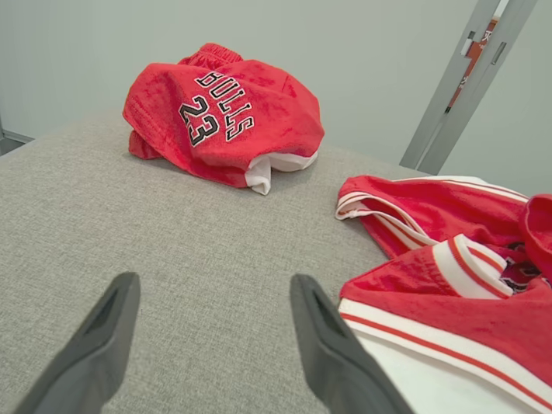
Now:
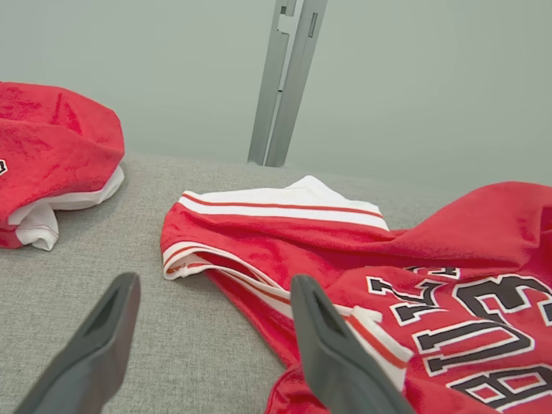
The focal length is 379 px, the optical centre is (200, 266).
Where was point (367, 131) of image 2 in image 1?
[530, 166]
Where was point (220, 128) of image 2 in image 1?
[376, 136]
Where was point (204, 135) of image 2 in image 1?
[358, 140]
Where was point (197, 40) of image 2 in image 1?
[378, 51]
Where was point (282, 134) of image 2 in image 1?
[438, 153]
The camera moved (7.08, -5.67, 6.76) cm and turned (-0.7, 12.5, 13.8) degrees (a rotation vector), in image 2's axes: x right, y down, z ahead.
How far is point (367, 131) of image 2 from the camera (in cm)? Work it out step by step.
In image 1: (530, 166)
Lens distortion: too large to triangulate
Depth by eye ≈ 70.5 cm
